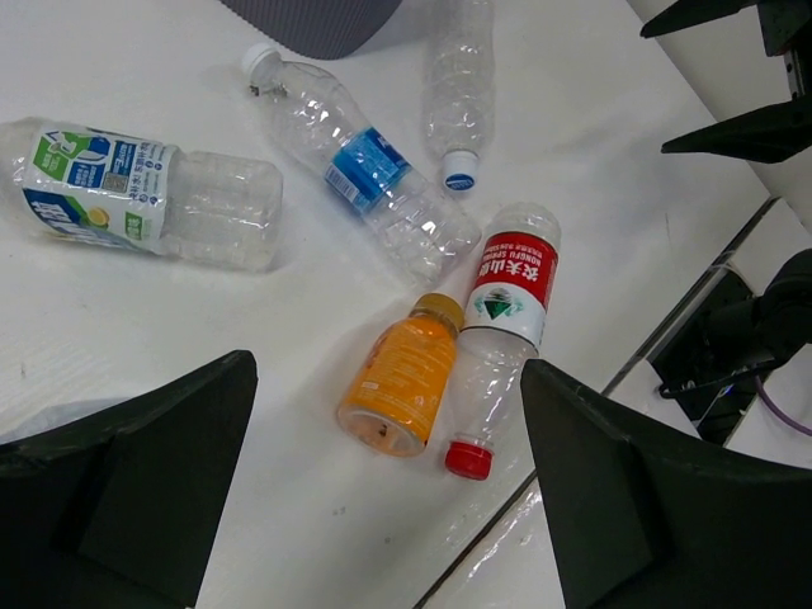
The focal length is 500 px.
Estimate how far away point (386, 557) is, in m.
0.341
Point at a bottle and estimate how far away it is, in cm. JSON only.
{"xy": [78, 183], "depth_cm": 27.5}
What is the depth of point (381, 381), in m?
0.319
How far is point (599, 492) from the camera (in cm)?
8.9
